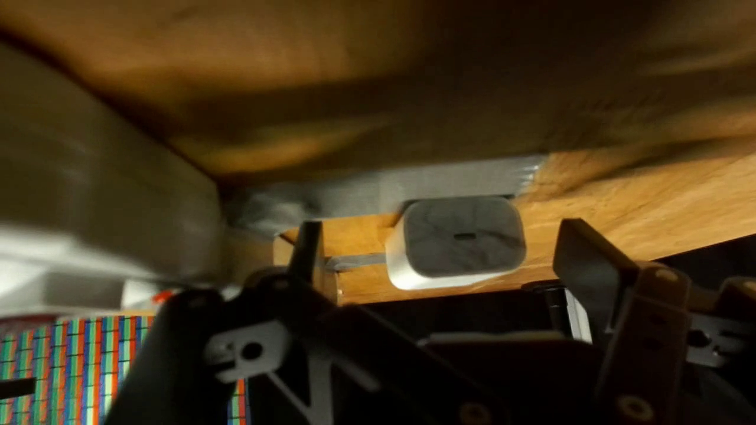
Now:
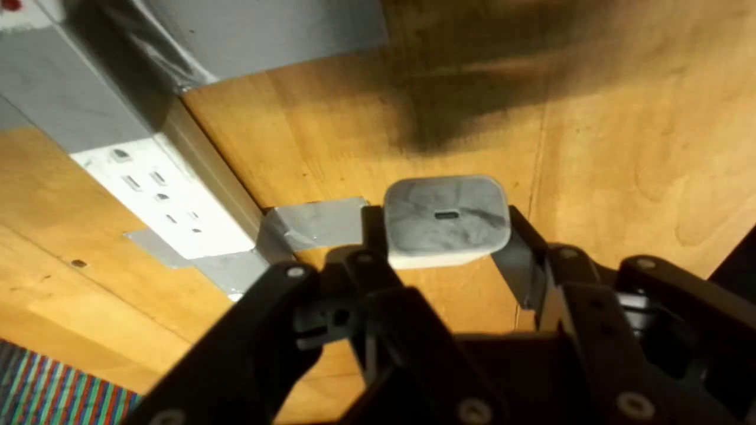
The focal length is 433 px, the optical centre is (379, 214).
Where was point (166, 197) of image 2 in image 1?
hidden
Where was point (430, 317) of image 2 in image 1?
on the gripper
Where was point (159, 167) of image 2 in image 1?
hidden
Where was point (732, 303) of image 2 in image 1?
on the gripper
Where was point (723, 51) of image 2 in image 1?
out of view
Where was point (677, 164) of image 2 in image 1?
[711, 224]
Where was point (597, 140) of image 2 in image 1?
[657, 219]
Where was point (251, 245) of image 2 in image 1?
hidden
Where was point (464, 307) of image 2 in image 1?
hidden
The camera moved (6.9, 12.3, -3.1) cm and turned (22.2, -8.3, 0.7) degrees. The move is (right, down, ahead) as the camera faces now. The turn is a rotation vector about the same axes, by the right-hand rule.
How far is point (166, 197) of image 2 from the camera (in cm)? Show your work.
Same point in image 1: hidden, so can't triangulate
Depth: about 20.5 cm
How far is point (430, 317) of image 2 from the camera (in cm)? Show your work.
Same point in image 1: it moves with the camera, so can't triangulate
Depth: about 8.8 cm
